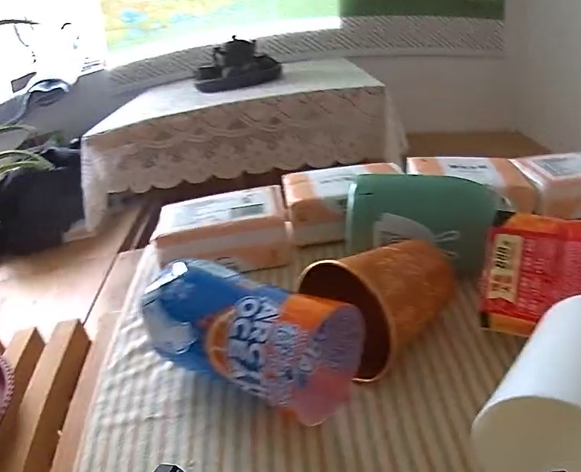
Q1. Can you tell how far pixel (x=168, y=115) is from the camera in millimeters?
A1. 1027

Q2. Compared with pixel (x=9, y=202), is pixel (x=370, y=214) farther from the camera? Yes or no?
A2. no

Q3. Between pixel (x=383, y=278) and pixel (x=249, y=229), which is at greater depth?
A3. pixel (x=249, y=229)

